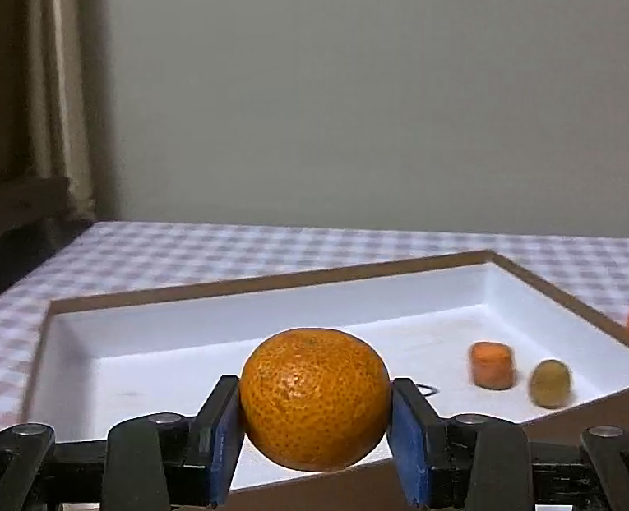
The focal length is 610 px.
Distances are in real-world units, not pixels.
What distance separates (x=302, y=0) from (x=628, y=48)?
375 millimetres

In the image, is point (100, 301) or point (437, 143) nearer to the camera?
point (100, 301)

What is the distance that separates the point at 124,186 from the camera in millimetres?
771

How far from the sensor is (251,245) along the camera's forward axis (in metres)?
0.634

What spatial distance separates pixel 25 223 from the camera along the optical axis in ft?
2.011

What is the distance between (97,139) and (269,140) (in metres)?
0.235

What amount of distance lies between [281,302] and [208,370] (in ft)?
0.240

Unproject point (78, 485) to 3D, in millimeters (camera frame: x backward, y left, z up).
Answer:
(-92, 39, -38)

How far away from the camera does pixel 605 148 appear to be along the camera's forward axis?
636 mm

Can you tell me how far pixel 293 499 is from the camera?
0.222 m

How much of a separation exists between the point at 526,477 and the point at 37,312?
475 millimetres

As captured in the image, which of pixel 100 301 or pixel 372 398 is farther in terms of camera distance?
pixel 100 301

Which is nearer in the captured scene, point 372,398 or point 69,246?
point 372,398

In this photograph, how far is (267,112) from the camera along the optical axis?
0.703 metres

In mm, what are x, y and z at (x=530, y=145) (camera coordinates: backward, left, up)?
(-653, -243, 123)

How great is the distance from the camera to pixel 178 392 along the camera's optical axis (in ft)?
1.192

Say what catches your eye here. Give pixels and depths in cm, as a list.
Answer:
- small orange fruit (492, 363): 35.2 cm
- olive-coloured fruit (550, 384): 32.8 cm
- orange mandarin (316, 398): 13.3 cm
- white tray (121, 342): 40.2 cm

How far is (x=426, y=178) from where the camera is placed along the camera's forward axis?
69.0 centimetres
